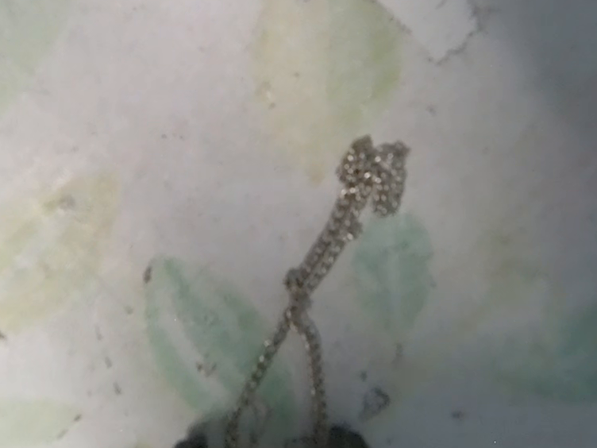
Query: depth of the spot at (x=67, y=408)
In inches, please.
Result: 3.8
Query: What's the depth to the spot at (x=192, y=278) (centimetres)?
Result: 9.0
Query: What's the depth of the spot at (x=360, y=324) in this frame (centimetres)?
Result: 9.6
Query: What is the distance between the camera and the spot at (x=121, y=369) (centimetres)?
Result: 9.5
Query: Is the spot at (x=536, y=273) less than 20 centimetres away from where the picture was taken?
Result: Yes.
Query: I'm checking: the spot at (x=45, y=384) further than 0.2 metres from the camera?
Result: No.
